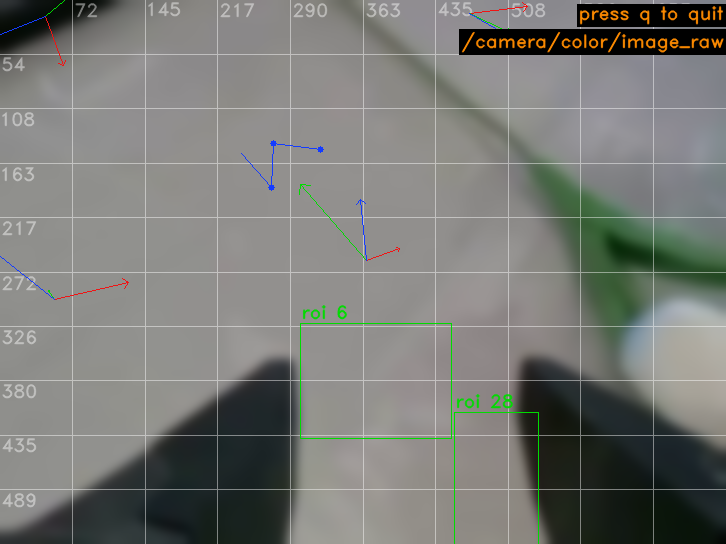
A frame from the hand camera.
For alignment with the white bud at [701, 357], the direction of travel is right.
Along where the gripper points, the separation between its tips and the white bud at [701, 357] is 80mm.
